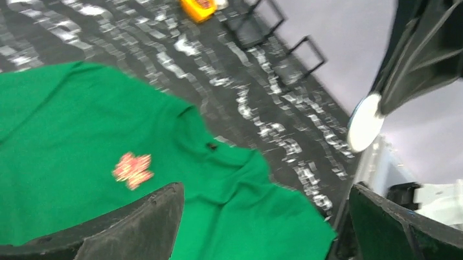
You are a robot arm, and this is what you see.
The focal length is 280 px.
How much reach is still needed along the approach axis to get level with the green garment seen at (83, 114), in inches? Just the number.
7.0
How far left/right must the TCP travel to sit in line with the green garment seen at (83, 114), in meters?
0.229 to the left
